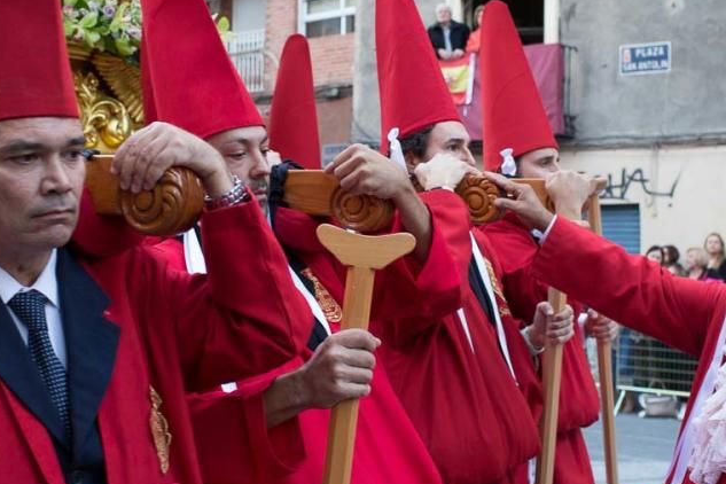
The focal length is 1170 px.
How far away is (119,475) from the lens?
6.83ft

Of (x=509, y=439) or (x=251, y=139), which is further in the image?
(x=509, y=439)

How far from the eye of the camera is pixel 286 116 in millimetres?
4012

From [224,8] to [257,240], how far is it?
2011 centimetres

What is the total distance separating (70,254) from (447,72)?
14333mm

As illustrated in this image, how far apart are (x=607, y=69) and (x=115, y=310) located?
46.5 feet

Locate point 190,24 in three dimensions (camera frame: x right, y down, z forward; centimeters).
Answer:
(-37, -47, 252)

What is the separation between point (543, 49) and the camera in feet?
52.1

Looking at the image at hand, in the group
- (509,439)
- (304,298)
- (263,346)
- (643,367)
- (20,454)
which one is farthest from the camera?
(643,367)

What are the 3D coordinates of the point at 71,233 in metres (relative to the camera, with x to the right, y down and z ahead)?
(-0.53, -0.02, 2.12)

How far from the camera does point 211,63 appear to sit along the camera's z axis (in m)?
2.54

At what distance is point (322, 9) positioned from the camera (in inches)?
783

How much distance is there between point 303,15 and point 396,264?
17.5 m

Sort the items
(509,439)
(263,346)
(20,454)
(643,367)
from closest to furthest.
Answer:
(20,454)
(263,346)
(509,439)
(643,367)

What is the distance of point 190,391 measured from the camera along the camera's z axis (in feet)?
8.27

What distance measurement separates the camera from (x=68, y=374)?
2.11 metres

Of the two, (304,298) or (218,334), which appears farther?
(304,298)

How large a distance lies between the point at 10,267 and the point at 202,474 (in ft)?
2.06

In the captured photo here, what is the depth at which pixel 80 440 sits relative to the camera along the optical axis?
2.04m

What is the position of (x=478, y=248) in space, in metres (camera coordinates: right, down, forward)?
(0.40, 0.02, 4.06)

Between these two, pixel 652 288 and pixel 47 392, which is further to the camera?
pixel 652 288

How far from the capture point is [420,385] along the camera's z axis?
3.47 meters

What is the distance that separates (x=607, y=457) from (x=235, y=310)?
118 inches
